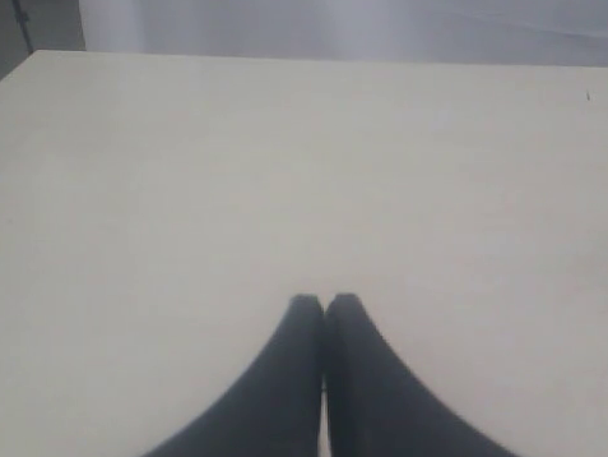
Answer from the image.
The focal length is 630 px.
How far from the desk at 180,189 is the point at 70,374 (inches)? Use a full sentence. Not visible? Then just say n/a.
The point at 70,374 and the desk at 180,189 are 6.7 inches apart.

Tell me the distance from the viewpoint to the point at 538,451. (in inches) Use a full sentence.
The estimated depth of the point at 538,451 from the camera is 11.6 inches.

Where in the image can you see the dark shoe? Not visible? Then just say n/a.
n/a

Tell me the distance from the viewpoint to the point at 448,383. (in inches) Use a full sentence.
The distance between the lens and the point at 448,383 is 12.9 inches.

